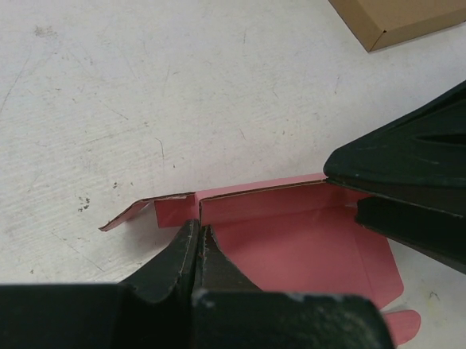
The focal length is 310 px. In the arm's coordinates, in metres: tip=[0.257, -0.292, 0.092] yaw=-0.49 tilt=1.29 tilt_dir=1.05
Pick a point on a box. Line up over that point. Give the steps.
Box: pixel (380, 23)
Spot straight below the gripper: (191, 261)
Error right in the picture ≈ 0.167 m
Error up in the picture ≈ 0.222 m
Picture right, in the arm's axes = (cos(yaw), sin(yaw)) = (cos(-0.49), sin(-0.49)) = (0.882, -0.471)
Picture up, in the arm's axes = (-sin(yaw), cos(yaw)) = (0.471, 0.882)
Move = error right × picture right + error up × picture up = 0.167 × (0.882, -0.471) + 0.222 × (0.471, 0.882) = (0.252, 0.117) m
Goal = tip + move = (0.257, -0.292) + (0.252, 0.117) = (0.509, -0.175) m
Length of the move = √(0.252² + 0.117²) = 0.278 m
Lined up already (within 0.02 m)? 0.278 ≥ 0.02, so no
